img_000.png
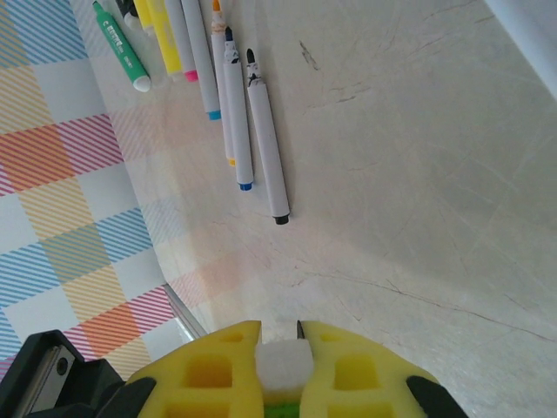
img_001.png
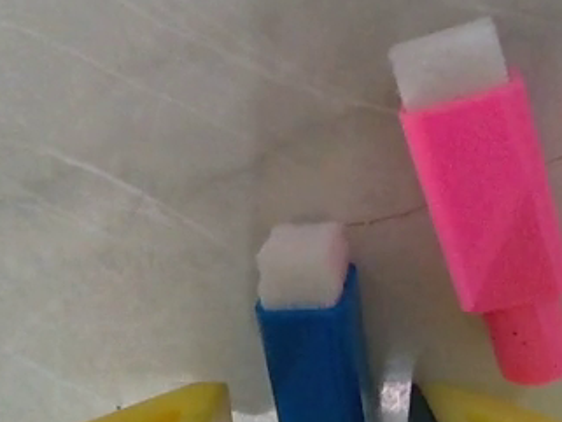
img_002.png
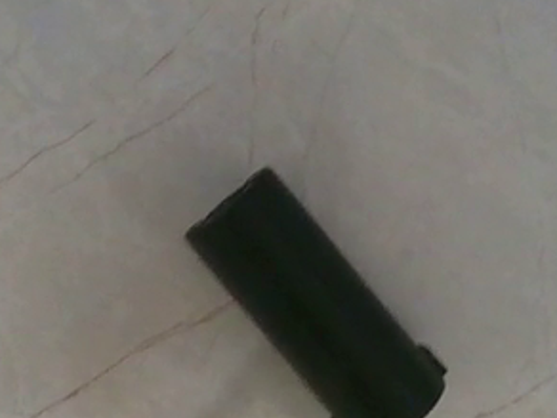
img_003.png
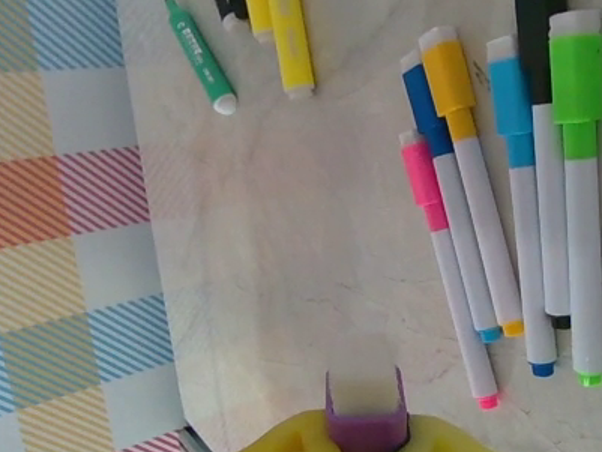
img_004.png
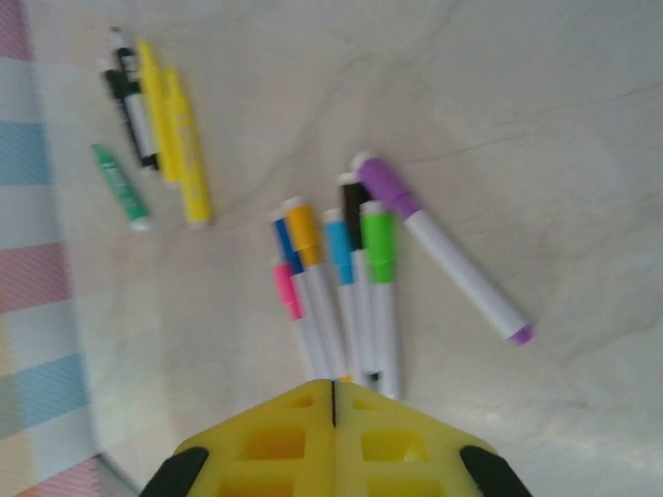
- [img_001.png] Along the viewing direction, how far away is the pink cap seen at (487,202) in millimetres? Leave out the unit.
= 71
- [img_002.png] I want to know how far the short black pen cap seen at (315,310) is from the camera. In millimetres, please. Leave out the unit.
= 96
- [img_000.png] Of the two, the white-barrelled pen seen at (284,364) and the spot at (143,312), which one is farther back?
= spot at (143,312)
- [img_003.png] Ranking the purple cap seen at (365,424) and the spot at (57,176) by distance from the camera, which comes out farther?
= spot at (57,176)
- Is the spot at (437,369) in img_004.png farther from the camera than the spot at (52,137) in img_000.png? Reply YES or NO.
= NO.
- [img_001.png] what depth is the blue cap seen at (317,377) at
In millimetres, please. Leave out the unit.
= 82
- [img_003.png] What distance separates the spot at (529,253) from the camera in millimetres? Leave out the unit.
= 189
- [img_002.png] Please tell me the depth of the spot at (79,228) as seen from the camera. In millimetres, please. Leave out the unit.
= 106
